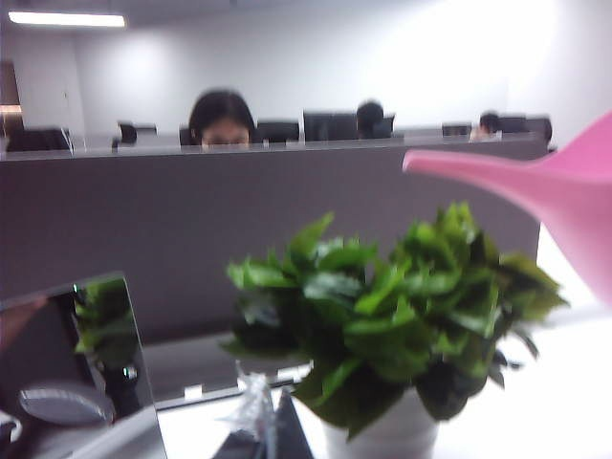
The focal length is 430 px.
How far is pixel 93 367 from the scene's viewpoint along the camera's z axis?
17.14 inches

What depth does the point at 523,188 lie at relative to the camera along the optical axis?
1.424 feet

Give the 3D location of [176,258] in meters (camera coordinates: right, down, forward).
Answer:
(-0.221, 0.045, 0.696)

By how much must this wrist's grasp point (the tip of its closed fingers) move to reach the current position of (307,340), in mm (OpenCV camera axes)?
(4, 55, 269)

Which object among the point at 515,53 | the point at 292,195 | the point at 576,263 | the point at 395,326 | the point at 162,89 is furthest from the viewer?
the point at 162,89

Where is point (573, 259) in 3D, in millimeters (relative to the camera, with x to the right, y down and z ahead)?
(285, 32, 480)

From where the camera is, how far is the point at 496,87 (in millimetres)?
4859

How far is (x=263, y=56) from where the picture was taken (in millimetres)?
5398

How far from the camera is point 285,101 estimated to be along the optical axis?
5.429 meters

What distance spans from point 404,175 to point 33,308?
58.0 cm

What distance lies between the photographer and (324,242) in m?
0.757

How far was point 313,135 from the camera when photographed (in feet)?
13.495

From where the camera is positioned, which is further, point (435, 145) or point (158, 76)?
point (158, 76)

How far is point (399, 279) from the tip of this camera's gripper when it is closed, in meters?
0.243

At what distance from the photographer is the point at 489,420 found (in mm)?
577

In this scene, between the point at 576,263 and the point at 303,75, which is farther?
the point at 303,75

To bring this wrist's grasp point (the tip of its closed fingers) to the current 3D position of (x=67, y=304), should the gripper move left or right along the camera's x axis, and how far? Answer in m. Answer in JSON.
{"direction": "left", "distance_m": 0.234}

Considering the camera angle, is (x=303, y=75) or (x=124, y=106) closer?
(x=303, y=75)

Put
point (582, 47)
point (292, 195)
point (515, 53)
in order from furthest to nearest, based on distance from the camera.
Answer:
point (515, 53) > point (582, 47) > point (292, 195)

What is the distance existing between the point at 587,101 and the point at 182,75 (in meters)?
4.710

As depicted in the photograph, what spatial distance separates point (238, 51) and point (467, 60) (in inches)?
108.24

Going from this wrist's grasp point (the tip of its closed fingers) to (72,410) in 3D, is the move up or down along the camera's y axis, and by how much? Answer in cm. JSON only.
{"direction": "down", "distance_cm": 7.3}

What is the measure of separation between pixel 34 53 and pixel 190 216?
24.279 feet

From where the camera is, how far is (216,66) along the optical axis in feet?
18.377

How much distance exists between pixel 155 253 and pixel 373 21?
5.058m

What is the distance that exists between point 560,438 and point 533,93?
192.82 inches

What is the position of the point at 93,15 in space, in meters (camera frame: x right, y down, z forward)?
(-3.029, -2.948, 5.970)
